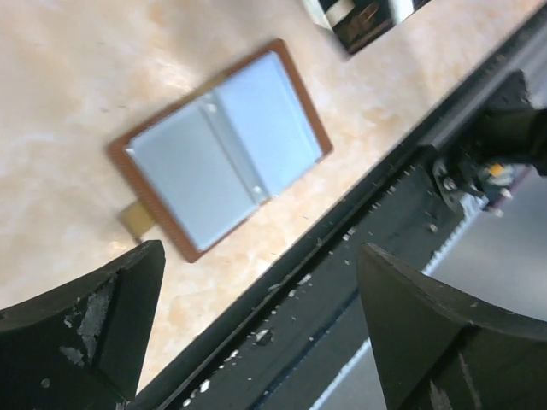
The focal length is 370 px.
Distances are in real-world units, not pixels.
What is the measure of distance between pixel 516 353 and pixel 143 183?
0.761 ft

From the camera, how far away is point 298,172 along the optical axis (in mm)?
311

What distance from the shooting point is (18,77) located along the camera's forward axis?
0.205 meters

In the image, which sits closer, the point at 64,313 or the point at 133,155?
the point at 64,313

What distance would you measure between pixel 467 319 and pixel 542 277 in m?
0.663

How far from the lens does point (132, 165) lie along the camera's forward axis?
24.4 cm

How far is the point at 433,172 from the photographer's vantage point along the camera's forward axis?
1.347 feet

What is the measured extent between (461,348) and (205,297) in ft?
0.796

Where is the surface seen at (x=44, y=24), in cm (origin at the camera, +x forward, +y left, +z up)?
(20.7, 13.4, 10.5)

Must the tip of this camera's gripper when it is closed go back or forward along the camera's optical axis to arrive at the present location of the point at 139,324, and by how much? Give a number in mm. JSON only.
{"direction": "back", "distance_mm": 31}

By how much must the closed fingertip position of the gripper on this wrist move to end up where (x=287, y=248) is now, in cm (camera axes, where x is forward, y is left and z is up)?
(18.1, -1.9, -2.0)

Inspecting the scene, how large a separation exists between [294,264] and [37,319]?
0.918 ft

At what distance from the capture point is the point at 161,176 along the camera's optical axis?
0.827 ft

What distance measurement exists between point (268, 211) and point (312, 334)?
0.135 m

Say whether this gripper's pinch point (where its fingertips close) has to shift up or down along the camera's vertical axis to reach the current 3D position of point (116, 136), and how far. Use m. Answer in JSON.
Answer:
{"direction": "up", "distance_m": 0.065}

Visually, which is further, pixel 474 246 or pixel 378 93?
pixel 474 246

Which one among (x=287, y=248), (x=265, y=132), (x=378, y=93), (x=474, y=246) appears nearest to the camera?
(x=265, y=132)

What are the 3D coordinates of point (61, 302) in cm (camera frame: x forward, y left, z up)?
(8.2, 4.9, -2.2)

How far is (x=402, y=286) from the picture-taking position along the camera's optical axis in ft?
0.329

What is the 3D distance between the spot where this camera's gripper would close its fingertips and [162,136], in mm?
136

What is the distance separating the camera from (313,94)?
0.317 m

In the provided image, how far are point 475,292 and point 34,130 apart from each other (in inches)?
20.80

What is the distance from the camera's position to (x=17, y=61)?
0.203 m

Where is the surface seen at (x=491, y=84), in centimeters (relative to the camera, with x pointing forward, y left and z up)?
(44.8, -25.9, 14.3)

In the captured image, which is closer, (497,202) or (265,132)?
(265,132)

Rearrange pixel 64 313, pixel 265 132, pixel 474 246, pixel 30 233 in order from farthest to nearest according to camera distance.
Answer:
1. pixel 474 246
2. pixel 265 132
3. pixel 30 233
4. pixel 64 313

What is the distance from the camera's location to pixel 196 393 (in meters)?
0.301
